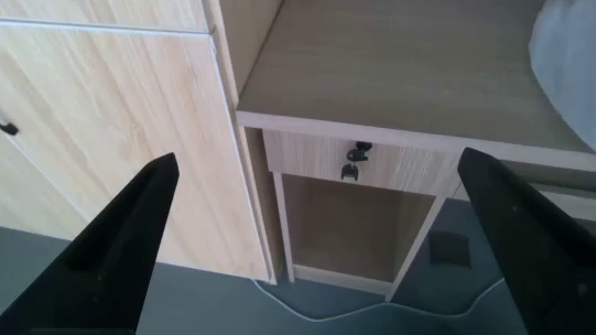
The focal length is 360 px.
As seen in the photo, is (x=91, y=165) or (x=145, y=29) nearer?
(x=145, y=29)

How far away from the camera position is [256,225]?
72.2 centimetres

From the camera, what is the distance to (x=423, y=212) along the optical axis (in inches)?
26.96

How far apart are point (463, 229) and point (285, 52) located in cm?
90.4

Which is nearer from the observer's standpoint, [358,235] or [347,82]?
[347,82]

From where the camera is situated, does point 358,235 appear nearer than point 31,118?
No

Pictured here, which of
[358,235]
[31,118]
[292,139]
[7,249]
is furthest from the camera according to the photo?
[7,249]

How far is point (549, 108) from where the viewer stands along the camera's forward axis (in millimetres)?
475

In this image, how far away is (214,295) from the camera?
3.436 ft

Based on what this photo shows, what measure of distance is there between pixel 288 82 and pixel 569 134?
35.7cm

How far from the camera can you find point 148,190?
10.7 centimetres

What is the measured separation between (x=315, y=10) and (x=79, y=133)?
457 millimetres

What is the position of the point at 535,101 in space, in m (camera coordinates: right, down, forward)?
(0.311, -0.086, 0.483)

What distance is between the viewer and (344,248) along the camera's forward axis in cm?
98.7

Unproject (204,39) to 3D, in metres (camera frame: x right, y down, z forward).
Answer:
(-0.105, -0.143, 0.399)

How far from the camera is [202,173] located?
0.609 m

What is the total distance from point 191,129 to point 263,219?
272mm

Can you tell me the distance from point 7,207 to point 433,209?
3.633 ft

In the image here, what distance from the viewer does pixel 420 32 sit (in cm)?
58.9

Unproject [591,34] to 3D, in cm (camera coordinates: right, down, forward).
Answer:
(34.3, -15.6, 43.8)

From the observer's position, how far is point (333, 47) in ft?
1.849

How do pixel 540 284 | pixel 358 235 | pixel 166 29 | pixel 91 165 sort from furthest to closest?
pixel 358 235 → pixel 91 165 → pixel 166 29 → pixel 540 284

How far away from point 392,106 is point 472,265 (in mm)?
822
